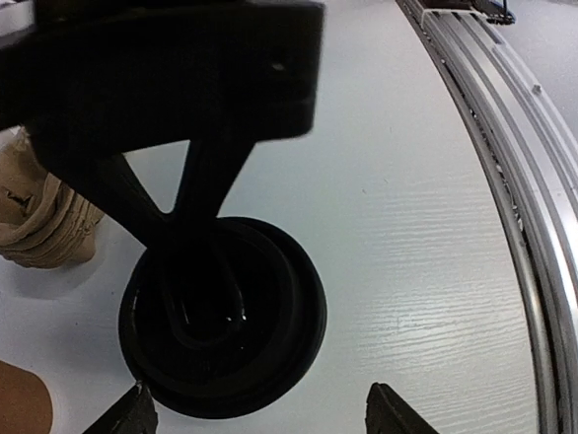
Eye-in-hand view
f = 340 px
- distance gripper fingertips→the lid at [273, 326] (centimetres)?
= 2.8
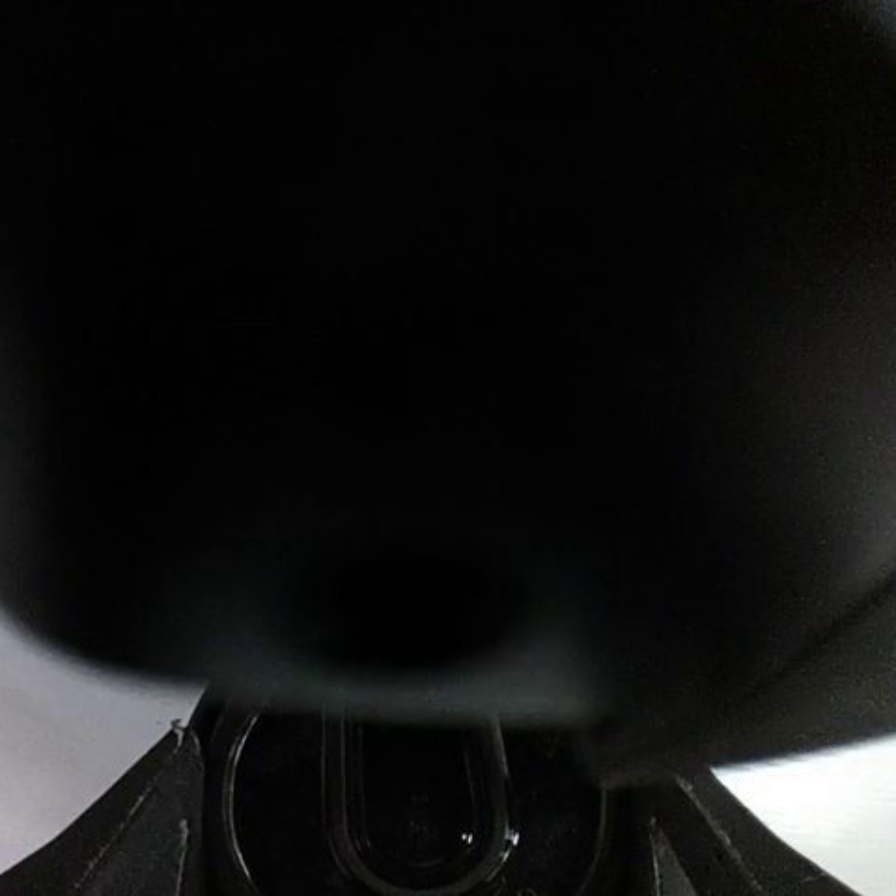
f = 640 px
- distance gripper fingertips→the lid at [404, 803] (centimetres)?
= 0.8
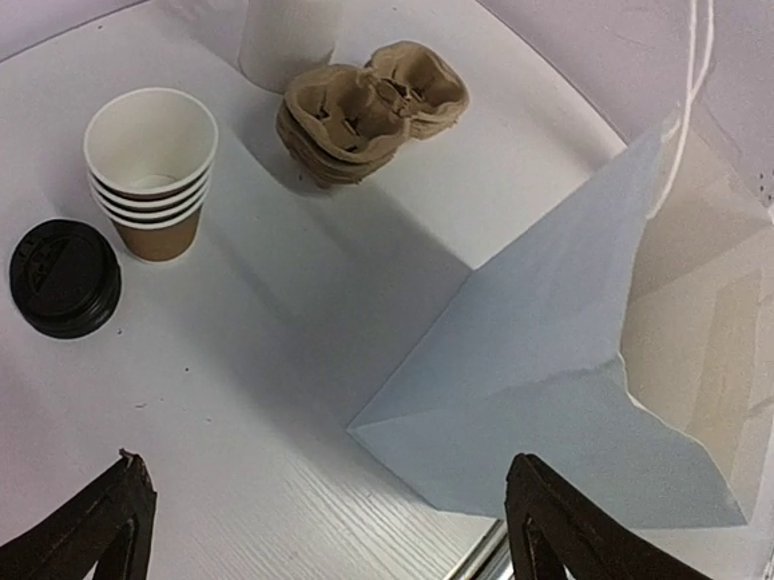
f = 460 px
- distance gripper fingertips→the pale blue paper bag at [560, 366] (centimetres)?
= 9.0
